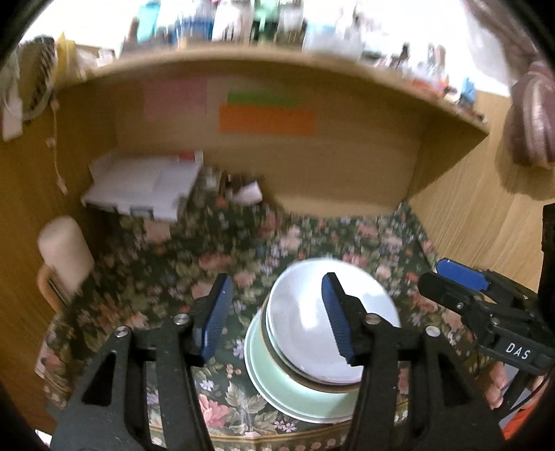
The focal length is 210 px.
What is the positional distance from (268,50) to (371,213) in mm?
513

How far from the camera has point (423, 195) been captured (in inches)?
18.57

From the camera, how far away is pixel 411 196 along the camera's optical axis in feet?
1.697

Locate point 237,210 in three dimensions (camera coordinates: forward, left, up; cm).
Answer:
(39.4, 7.5, 2.4)

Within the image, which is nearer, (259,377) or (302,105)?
(259,377)

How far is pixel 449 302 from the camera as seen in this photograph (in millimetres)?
98

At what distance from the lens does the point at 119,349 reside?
5.1 centimetres

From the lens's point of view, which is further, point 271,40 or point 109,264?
point 109,264

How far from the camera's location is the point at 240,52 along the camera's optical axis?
0.172 m

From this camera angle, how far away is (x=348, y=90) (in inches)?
15.04

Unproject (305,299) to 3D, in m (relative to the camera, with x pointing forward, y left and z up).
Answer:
(0.237, -0.033, -0.089)

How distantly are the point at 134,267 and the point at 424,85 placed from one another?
562 mm

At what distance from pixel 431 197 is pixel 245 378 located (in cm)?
55.0

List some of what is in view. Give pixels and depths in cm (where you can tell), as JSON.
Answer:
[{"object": "cream roll", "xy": [64, 250]}, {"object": "pale green plate", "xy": [278, 389], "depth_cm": 16.8}, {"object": "floral tablecloth", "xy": [167, 271], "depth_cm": 32.8}, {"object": "white bowl", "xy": [305, 312], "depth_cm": 22.9}]

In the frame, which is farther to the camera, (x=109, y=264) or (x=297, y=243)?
(x=297, y=243)

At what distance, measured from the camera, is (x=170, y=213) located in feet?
0.933

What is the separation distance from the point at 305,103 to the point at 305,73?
0.131 meters

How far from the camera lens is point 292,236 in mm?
471
